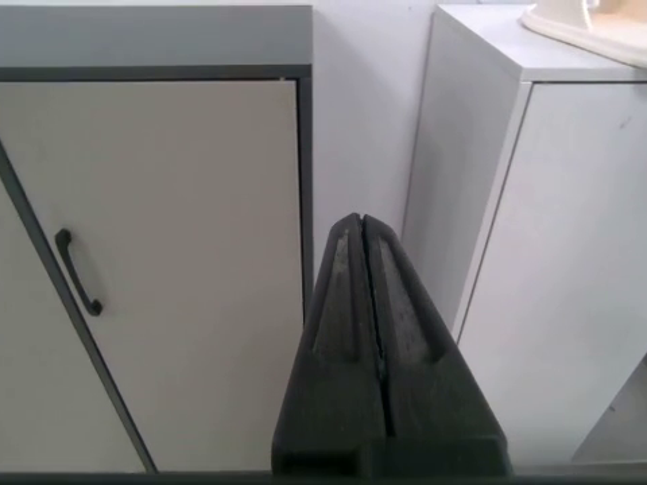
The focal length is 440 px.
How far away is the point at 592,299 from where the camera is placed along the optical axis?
0.441 meters

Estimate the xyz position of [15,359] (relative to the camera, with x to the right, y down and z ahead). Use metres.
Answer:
(-0.345, 0.131, 0.492)

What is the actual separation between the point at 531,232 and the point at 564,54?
141 millimetres

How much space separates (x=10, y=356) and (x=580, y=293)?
609 mm

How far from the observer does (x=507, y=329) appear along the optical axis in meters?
0.463

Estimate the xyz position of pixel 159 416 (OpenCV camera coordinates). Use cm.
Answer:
(-21.2, 22.5, 56.6)

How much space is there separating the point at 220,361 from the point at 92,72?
0.317 m

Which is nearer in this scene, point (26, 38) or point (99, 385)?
point (26, 38)

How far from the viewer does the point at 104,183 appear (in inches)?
13.89

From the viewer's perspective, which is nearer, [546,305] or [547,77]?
[547,77]

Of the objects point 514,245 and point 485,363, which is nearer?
point 514,245

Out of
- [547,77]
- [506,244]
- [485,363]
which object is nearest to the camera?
[547,77]

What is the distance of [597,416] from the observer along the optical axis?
1.947 ft

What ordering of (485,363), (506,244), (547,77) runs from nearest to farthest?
(547,77) → (506,244) → (485,363)

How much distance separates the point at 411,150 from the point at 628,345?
1.175 ft

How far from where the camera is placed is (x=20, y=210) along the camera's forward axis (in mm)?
367

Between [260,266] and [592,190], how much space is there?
11.25 inches

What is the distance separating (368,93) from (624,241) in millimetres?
337

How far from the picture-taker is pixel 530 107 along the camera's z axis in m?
0.312

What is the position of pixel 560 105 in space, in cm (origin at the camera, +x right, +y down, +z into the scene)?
(16.6, -9.6, 31.2)

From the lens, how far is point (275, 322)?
451 millimetres

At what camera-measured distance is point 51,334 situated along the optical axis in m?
0.466

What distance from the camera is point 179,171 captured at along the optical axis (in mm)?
344
